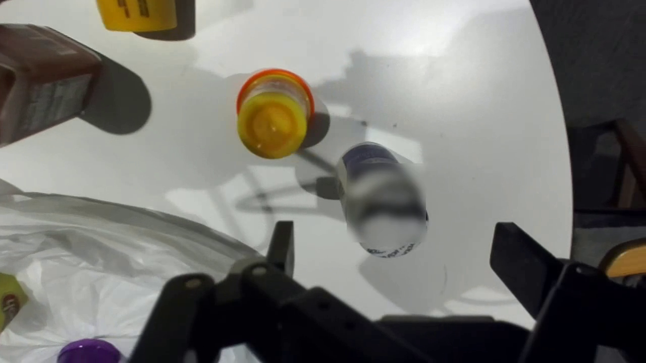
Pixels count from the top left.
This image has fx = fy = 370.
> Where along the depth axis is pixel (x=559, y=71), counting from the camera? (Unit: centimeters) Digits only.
103.2
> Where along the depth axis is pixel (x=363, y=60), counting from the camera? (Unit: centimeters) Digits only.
24.4
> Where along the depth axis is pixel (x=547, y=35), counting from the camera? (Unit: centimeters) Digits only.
99.3
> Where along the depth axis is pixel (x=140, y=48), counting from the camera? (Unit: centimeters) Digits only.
23.3
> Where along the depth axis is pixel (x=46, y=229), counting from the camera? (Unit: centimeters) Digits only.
22.7
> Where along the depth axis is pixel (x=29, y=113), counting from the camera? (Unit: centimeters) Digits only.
18.0
